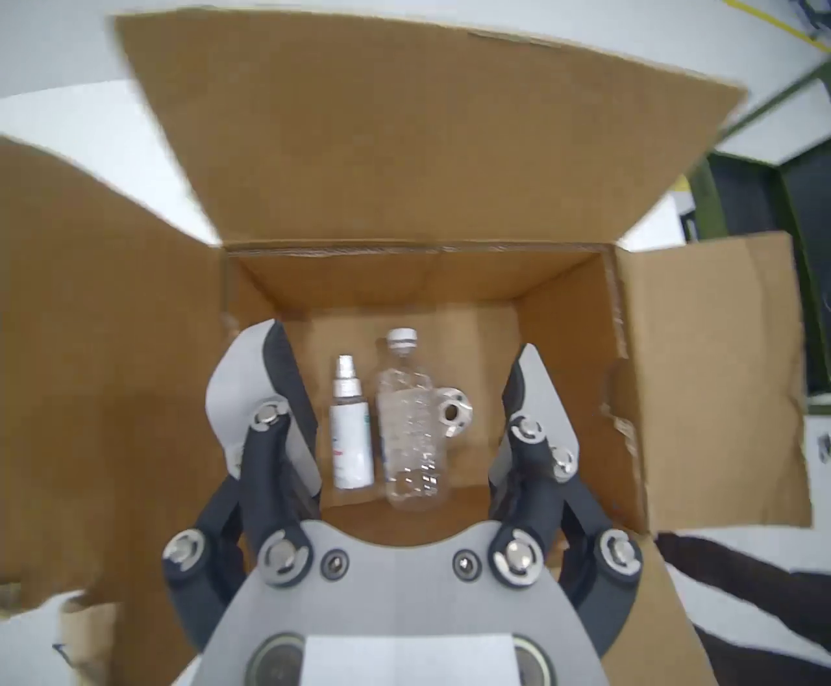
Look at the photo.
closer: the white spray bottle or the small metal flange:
white spray bottle
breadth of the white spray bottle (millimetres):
40
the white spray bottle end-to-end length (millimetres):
134
